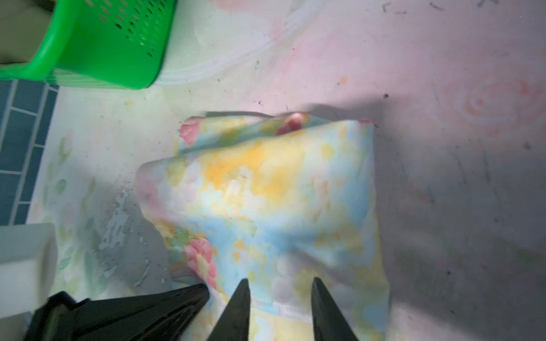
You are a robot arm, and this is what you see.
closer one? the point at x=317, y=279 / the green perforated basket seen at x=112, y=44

The point at x=317, y=279.

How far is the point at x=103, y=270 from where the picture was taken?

25.8 centimeters.

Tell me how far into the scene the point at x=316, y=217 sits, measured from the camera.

10.0 centimeters.

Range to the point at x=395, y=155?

12.6 centimeters.

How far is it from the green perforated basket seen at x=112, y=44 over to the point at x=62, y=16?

4.6 centimeters.

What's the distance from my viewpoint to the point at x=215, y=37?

21.3 centimeters.

